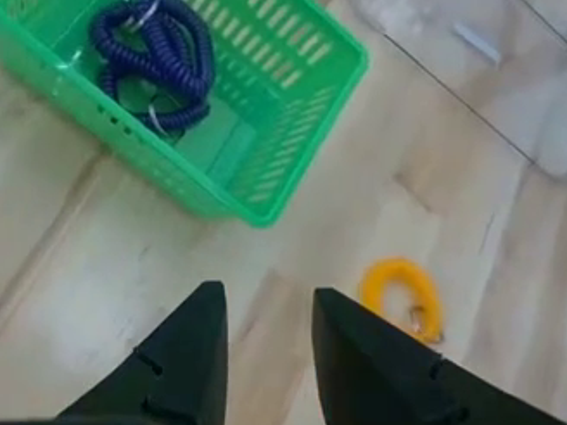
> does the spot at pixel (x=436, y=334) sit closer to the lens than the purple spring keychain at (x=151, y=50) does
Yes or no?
no
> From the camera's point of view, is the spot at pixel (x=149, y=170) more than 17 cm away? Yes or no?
yes
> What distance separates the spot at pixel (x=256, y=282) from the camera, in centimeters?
30.7 cm
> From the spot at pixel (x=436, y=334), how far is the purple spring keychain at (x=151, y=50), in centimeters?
23.9 cm
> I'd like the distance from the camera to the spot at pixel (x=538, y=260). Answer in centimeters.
43.2 cm
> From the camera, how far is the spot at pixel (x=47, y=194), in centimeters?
26.0 cm
